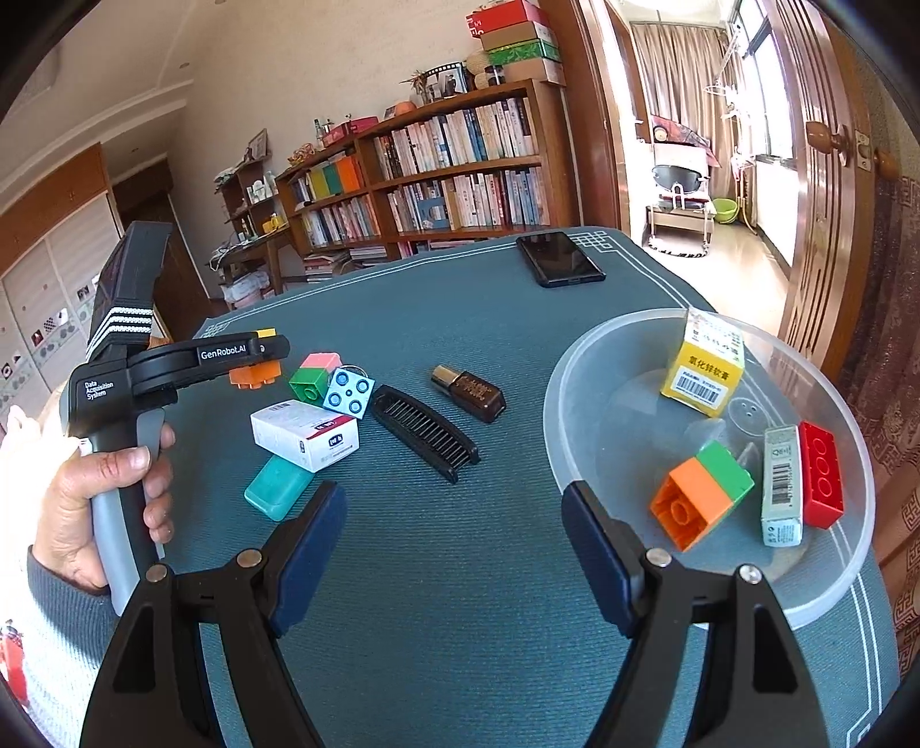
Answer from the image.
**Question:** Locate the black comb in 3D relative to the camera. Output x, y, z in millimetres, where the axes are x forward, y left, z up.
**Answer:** [231, 22, -22]

